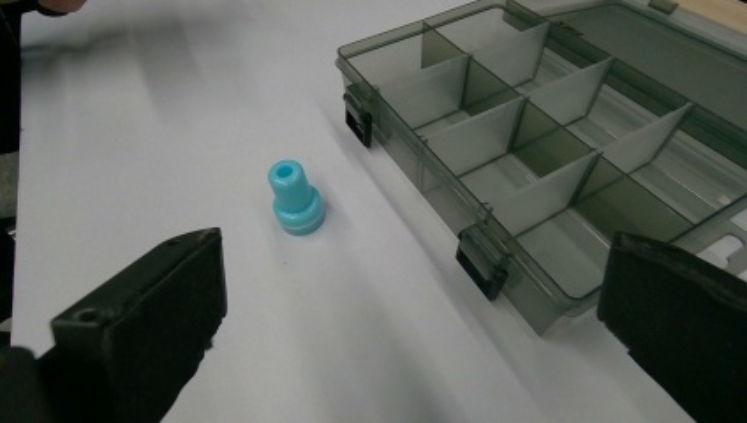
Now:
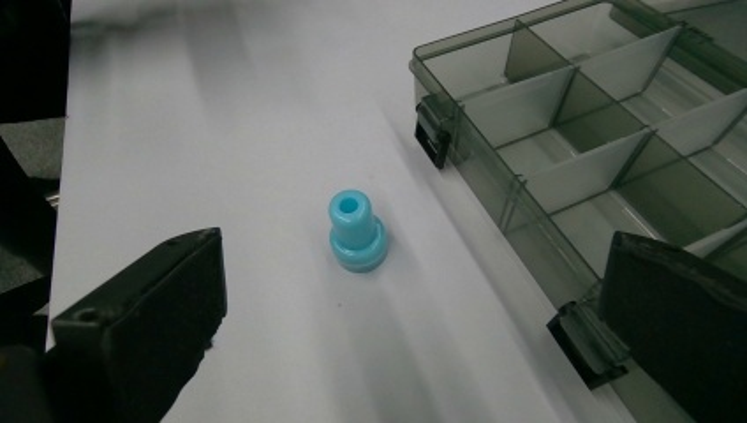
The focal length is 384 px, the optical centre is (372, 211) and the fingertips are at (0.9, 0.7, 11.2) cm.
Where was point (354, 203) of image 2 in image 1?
[289, 170]
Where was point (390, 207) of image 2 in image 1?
[326, 181]
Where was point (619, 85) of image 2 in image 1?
[511, 71]
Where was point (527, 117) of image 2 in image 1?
[438, 100]
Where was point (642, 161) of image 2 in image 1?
[526, 126]
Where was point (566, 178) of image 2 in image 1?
[464, 140]
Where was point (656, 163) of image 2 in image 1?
[540, 129]
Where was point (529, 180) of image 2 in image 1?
[429, 139]
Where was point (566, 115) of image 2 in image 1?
[471, 98]
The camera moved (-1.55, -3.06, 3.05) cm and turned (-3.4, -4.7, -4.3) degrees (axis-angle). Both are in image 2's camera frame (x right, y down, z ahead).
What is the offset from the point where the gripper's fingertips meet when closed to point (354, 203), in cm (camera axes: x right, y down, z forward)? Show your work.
In image 1: (289, 170)
Lens distortion: small
Corrected for the turn = (289, 170) rotated by (3.4, 4.7, 4.3) degrees = (325, 143)
Parallax in y = 143 - 203 = -60 px
Pixels from centre = 143 - 211 = -68 px
Depth = (focal length * move down - pixels from centre * move ahead) / parallax = (384 * (-3.06) - (-68) * 3.05) / (-60) = (-1175.04 - (-207.4)) / (-60) = -967.64 / (-60) = 16.1 cm
Right of the camera = (x - centre x) * depth / focal length = (354 - 372) * 16.1 / 384 = -0.8 cm
Down from the camera = (y - centre y) * depth / focal length = (203 - 211) * 16.1 / 384 = -0.3 cm
From the fingertips = (right, down, depth) - fingertips = (-0.8, -0.3, 16.1) - (0.9, 0.7, 11.2) = (-1.7, -1.0, 4.9) cm
Between the fingers? no
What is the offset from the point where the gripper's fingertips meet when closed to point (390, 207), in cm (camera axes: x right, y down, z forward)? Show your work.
In image 1: (326, 181)
Lens distortion: small
Corrected for the turn = (326, 181) rotated by (3.4, 4.7, 4.3) degrees = (361, 156)
Parallax in y = 156 - 207 = -51 px
Pixels from centre = 156 - 211 = -55 px
Depth = (focal length * move down - pixels from centre * move ahead) / parallax = (384 * (-3.06) - (-55) * 3.05) / (-51) = (-1175.04 - (-167.75)) / (-51) = -1007.29 / (-51) = 19.8 cm
Right of the camera = (x - centre x) * depth / focal length = (390 - 372) * 19.8 / 384 = 0.9 cm
Down from the camera = (y - centre y) * depth / focal length = (207 - 211) * 19.8 / 384 = -0.2 cm
From the fingertips = (right, down, depth) - fingertips = (0.9, -0.2, 19.8) - (0.9, 0.7, 11.2) = (0.0, -0.9, 8.6) cm
Between the fingers? no
